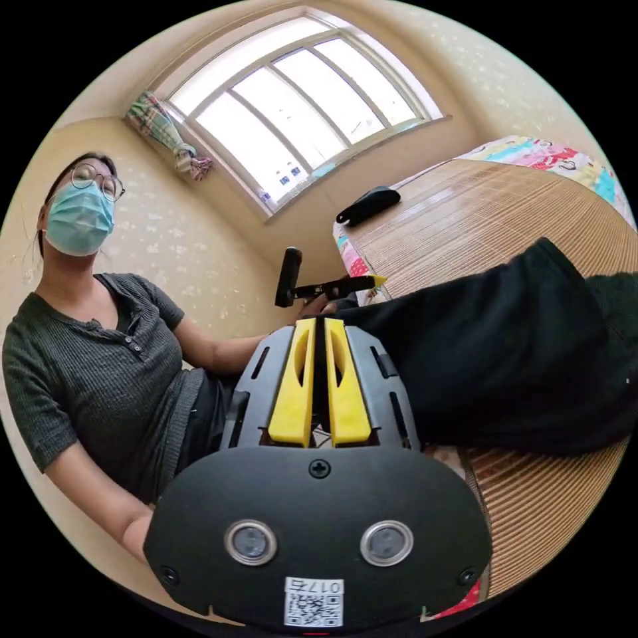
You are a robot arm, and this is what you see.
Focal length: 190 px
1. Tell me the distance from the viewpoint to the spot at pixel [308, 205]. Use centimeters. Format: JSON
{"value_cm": 122.5}
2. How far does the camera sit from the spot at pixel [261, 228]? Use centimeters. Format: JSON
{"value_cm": 133.6}
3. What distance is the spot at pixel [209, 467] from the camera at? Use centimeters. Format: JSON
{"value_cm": 4.1}
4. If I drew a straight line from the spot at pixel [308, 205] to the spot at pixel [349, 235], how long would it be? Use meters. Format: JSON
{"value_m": 0.786}
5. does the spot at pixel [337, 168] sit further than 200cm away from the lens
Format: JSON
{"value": false}
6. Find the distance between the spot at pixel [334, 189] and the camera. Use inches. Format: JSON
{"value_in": 44.9}
